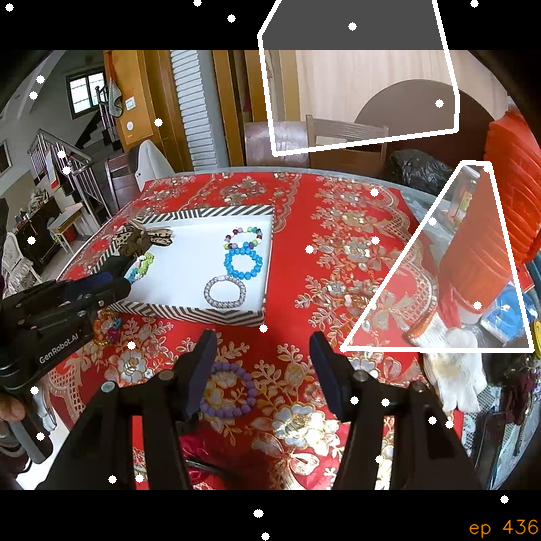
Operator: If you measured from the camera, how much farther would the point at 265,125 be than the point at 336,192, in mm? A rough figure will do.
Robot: approx. 374 mm
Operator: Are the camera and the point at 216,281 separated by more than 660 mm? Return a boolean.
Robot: false
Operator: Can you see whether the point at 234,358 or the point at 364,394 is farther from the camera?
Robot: the point at 234,358
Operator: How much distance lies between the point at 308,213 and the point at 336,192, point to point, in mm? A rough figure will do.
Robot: approx. 140 mm
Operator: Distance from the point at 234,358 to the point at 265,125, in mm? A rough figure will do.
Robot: approx. 1075 mm
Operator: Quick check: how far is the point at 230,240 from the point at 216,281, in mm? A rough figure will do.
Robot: approx. 95 mm
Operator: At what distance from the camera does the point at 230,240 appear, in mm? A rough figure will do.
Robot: approx. 356 mm
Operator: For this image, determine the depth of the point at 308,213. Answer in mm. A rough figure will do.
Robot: approx. 400 mm
